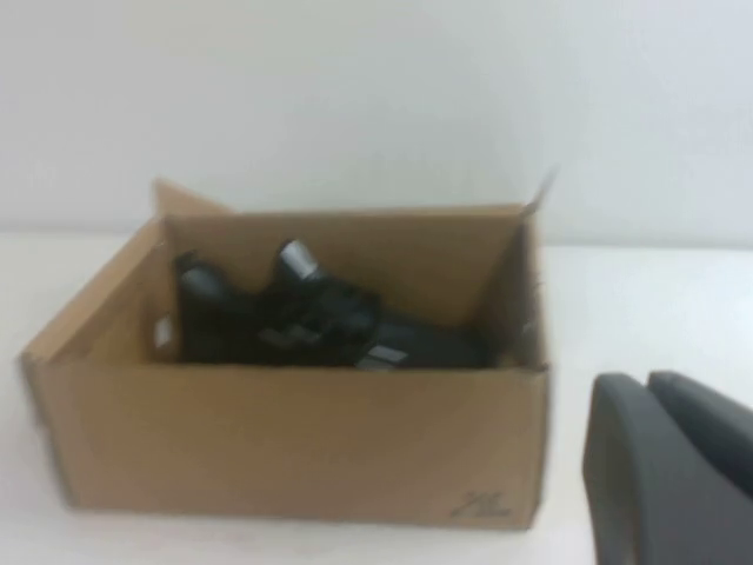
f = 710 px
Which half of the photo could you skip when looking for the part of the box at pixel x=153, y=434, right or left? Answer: right
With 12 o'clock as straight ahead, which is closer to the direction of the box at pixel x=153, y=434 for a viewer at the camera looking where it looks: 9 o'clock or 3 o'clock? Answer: 9 o'clock
